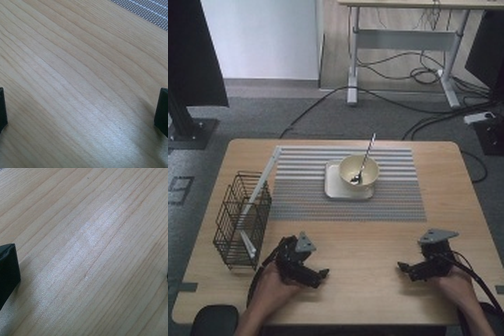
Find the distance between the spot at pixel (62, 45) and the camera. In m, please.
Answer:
0.123 m
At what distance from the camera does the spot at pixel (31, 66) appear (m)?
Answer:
0.112 m
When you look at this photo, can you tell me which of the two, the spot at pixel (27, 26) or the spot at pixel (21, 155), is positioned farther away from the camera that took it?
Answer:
The spot at pixel (27, 26)
